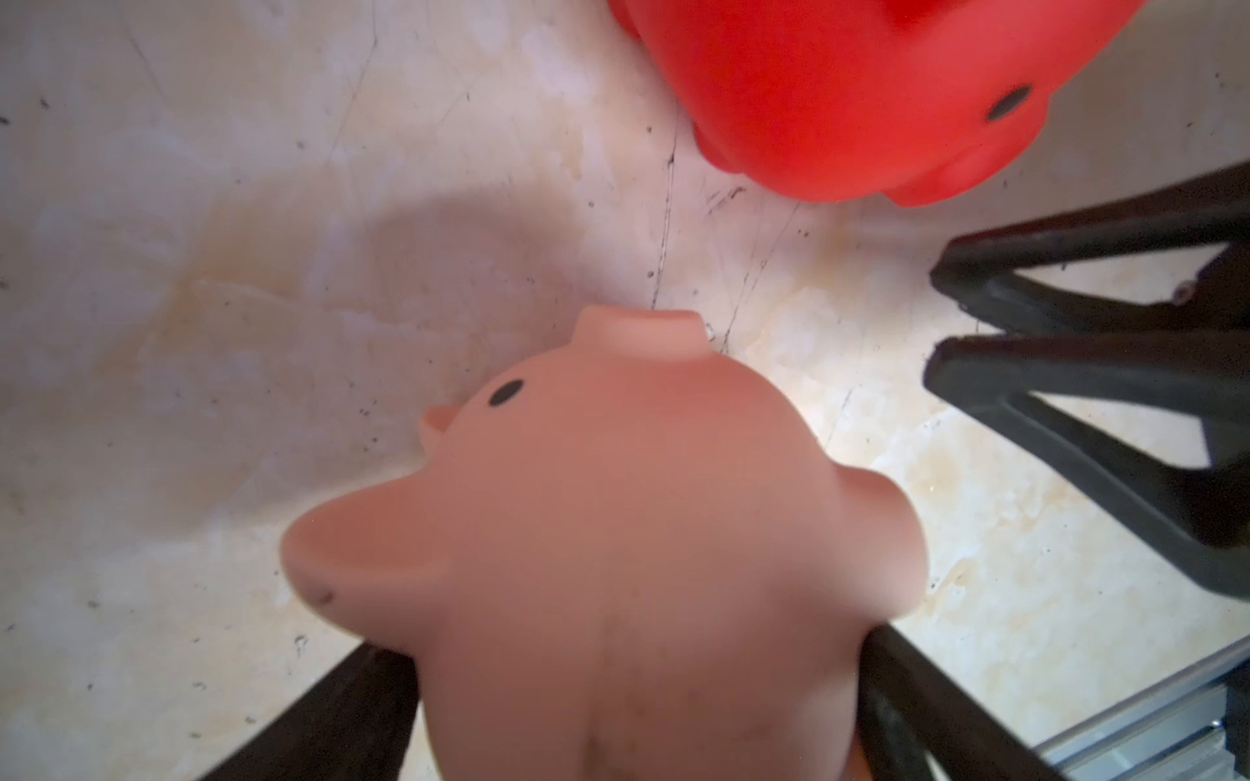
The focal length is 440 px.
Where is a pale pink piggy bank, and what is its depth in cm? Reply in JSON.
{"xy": [674, 603], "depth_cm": 6.5}
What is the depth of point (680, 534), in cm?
6.8
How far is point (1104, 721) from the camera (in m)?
0.239
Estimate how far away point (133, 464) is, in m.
0.128
